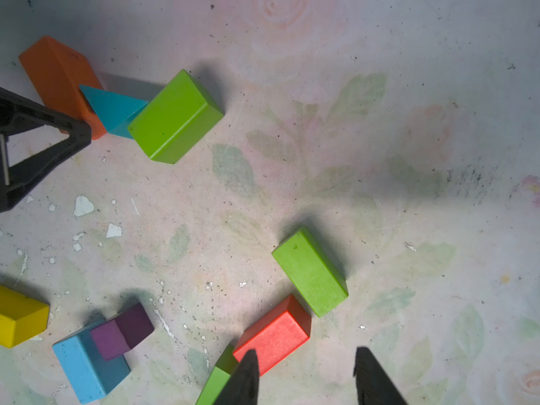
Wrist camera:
For the green brick @ x=300, y=255, is its width over 0.66 in? Yes
Is it the green brick @ x=300, y=255 or the yellow brick @ x=22, y=322 that's closer to the camera? Reply in plain English. The nearer one is the green brick.
